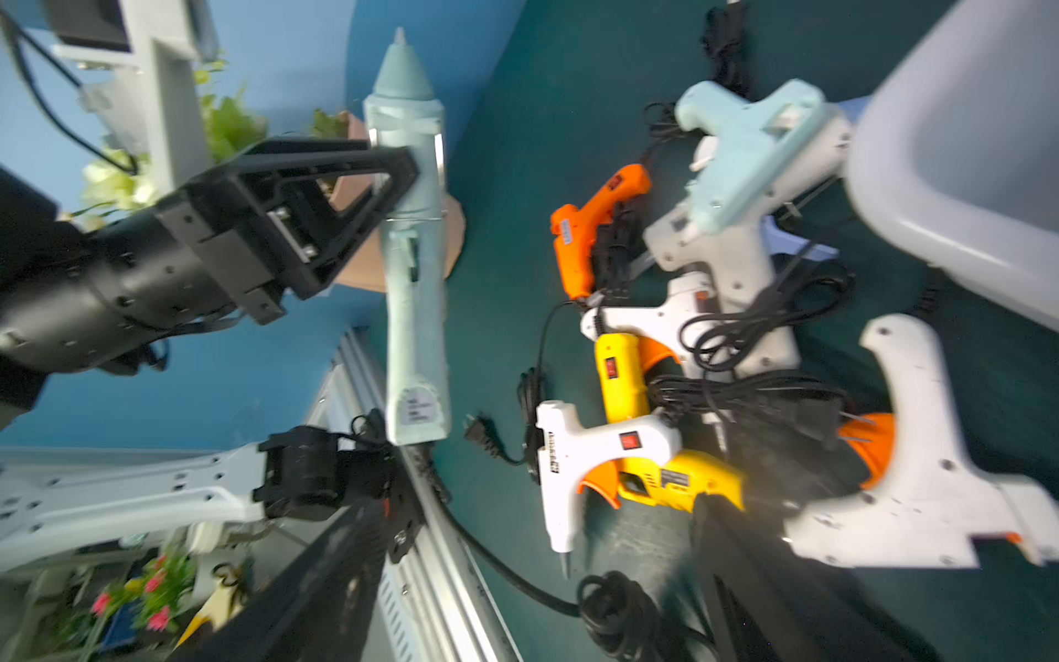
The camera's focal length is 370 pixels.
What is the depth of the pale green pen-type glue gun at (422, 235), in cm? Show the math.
Actual size ≈ 3.6 cm
Edge pixels: (380, 239), (447, 234)
Apparent size = √((447 − 380)² + (239 − 234)²) = 67 px
Depth = focal length × actual size ÷ apparent size = 370 × 3.6 ÷ 67 = 19.9 cm
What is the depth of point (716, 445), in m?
0.257
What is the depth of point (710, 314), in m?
0.264
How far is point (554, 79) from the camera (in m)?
0.498
